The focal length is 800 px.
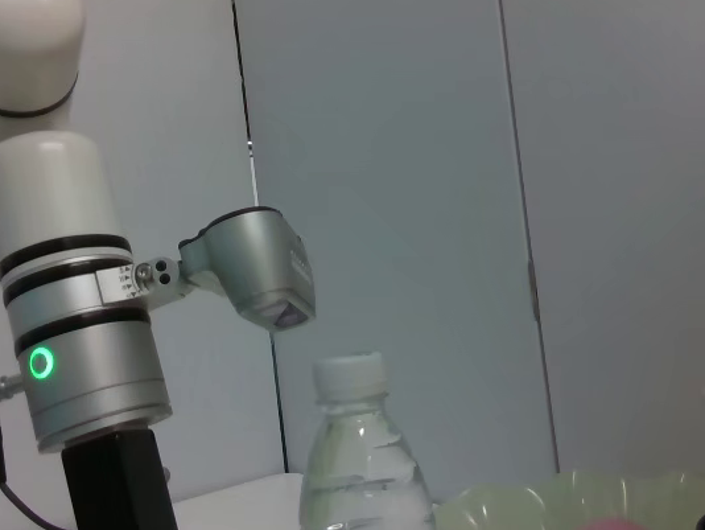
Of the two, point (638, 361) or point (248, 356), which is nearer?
point (638, 361)

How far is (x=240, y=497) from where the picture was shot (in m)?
0.849

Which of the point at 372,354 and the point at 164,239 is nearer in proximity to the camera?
the point at 372,354

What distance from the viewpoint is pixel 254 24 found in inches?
35.63

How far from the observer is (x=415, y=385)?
0.746 meters

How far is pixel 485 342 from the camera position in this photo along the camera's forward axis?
67.2 centimetres

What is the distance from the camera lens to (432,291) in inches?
28.21

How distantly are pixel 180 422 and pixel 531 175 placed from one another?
0.475m

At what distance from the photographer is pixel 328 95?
81.0 cm

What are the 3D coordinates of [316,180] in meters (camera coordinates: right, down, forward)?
(-0.038, -0.089, 0.838)

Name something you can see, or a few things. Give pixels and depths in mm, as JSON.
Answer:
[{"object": "bottle", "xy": [355, 475], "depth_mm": 336}]

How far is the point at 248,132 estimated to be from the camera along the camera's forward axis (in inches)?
36.75

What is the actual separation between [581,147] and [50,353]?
0.400m

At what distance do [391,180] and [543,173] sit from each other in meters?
0.176

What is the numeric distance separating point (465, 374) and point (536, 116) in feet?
0.751

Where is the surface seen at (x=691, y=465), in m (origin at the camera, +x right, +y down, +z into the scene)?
(0.226, 0.134, 0.539)

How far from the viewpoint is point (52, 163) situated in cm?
35.3

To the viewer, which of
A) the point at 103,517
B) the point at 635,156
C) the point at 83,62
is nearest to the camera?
the point at 103,517
